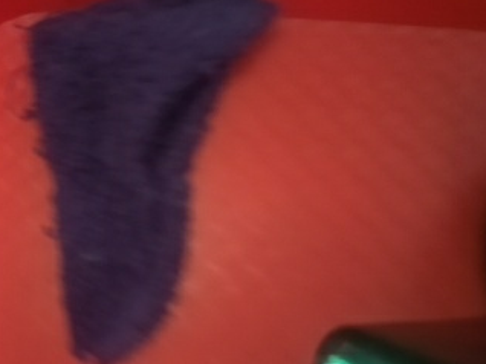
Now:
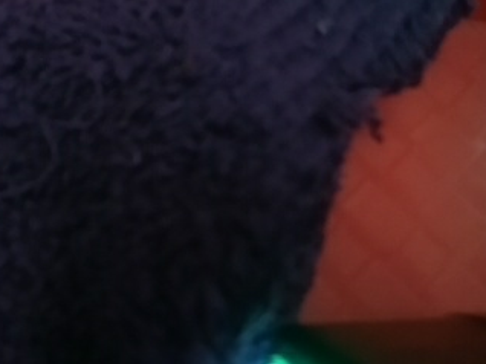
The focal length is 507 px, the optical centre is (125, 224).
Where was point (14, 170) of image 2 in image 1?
[73, 98]
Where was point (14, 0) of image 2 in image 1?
[75, 29]
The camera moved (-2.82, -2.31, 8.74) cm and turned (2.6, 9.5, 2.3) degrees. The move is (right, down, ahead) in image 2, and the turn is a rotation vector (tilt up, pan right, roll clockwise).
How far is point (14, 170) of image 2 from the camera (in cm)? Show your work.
In image 1: (73, 98)
Lens distortion: small
With the camera's turn undone = (73, 98) rotated by (-2.6, -9.5, -2.3) degrees = (-18, 123)
Parallax in y = 123 - 170 = -47 px
Pixels from centre = 123 - 224 = -101 px
Depth = (focal length · move down - pixels from centre · move ahead) / parallax = (507 · (-2.31) - (-101) · 8.74) / (-47) = (-1171.17 - (-882.74)) / (-47) = -288.43 / (-47) = 6.1 cm
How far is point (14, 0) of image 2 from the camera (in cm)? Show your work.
In image 1: (75, 29)
Lens distortion: small
With the camera's turn undone = (75, 29) rotated by (-2.6, -9.5, -2.3) degrees = (-18, 53)
Parallax in y = 53 - 0 = 53 px
Pixels from centre = 53 - 224 = -171 px
Depth = (focal length · move down - pixels from centre · move ahead) / parallax = (507 · (-2.31) - (-171) · 8.74) / 53 = (-1171.17 - (-1494.54)) / 53 = 323.37 / 53 = 6.1 cm
